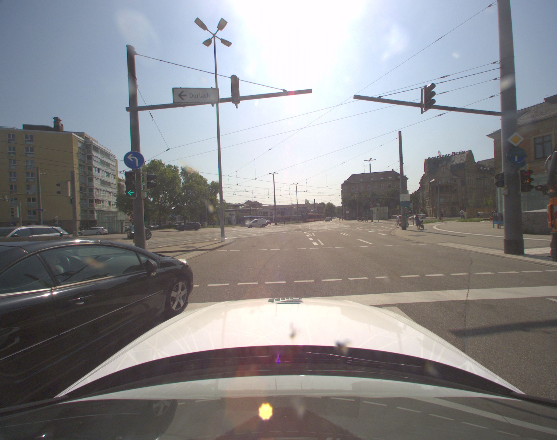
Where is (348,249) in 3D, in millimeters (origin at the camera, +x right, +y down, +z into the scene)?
(3317, 1514, 10517)

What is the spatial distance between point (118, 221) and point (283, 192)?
110ft

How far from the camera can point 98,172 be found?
54.7 metres

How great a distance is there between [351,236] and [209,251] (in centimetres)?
1140

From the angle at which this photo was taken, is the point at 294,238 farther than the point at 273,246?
Yes

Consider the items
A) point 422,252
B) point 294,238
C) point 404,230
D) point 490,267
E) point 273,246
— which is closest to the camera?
point 490,267

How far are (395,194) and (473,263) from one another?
75879 mm

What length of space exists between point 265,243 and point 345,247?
17.0ft

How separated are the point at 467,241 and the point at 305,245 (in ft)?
29.7

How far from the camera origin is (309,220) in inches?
3018

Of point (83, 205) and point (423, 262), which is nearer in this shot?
point (423, 262)

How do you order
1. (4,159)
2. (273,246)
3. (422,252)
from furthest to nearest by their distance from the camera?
(4,159)
(273,246)
(422,252)

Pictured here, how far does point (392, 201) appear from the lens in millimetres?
76686

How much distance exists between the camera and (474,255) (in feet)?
26.8

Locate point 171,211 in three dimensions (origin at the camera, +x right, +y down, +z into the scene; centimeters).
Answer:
(-3692, -222, 6941)

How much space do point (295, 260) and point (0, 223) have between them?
6990 cm

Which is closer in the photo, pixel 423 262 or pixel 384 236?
pixel 423 262

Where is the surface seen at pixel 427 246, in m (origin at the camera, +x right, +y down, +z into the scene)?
(7.69, 1.42, 11.01)

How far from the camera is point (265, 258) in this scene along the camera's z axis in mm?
8337

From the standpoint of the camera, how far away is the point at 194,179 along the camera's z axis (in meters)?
66.7

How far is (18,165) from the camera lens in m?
44.7

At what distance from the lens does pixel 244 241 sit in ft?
49.6

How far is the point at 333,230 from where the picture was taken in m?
23.4
